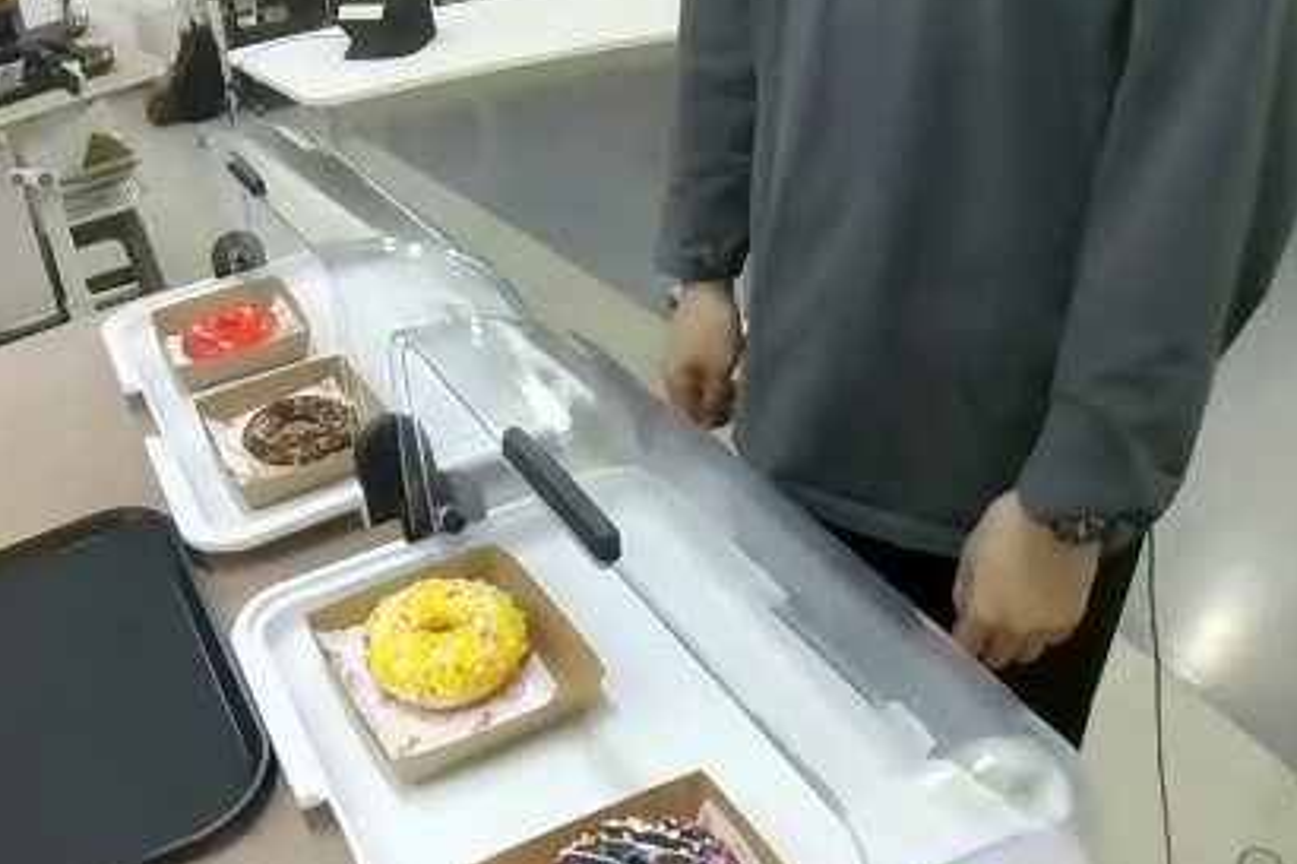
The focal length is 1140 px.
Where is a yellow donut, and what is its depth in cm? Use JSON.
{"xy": [444, 640], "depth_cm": 62.4}
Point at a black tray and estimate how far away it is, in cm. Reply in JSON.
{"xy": [52, 723], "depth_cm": 65.1}
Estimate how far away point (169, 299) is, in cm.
109.0
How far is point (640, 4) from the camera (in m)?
2.143
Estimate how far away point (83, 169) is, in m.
2.747
